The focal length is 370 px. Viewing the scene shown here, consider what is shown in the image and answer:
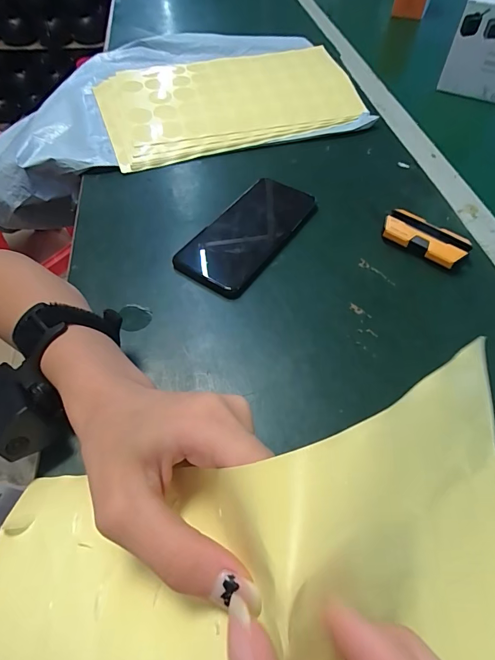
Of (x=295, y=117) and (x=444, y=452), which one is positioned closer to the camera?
(x=444, y=452)

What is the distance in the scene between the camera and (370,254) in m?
0.351

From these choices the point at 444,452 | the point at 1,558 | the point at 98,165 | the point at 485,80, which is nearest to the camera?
the point at 444,452

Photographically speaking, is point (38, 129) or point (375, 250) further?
point (38, 129)

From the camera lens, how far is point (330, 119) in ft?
1.564

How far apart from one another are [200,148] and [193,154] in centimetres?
1.2

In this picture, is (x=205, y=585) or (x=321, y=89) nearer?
(x=205, y=585)

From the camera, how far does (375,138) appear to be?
0.467 metres

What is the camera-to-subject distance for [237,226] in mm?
358

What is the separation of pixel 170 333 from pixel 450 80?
1.926ft

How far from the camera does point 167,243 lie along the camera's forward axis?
1.165 ft

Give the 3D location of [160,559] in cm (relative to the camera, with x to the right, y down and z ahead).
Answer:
(-2.9, 7.6, 12.8)

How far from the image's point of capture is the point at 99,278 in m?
0.331

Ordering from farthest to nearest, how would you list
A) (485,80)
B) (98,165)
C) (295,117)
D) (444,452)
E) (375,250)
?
(485,80)
(295,117)
(98,165)
(375,250)
(444,452)

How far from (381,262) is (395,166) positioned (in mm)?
166

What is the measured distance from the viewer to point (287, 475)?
4.67 inches

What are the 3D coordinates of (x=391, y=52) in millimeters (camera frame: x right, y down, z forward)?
(351, -678, 850)

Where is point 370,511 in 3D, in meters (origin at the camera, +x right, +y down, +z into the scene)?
(0.042, 0.061, 0.127)

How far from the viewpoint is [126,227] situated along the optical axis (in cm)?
37.2

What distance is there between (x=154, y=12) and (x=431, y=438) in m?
1.020

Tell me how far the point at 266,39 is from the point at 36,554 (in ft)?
2.321

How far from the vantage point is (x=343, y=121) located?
0.478 metres

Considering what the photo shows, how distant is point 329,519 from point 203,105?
1.679 ft
